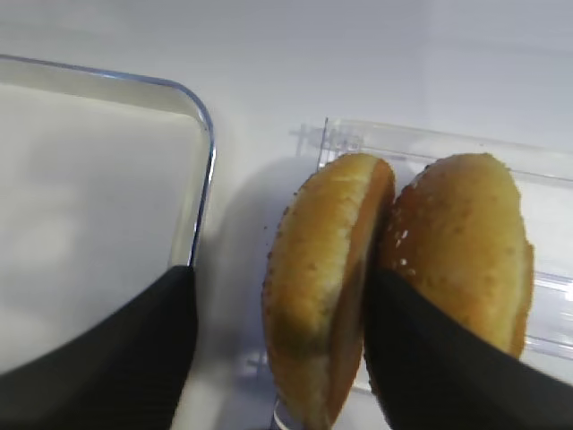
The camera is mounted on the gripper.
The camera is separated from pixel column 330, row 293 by 0.114 m.
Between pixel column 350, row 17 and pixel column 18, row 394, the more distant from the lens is pixel column 350, row 17.
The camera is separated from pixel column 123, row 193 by 0.234 m.
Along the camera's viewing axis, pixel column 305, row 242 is 0.120 m out.
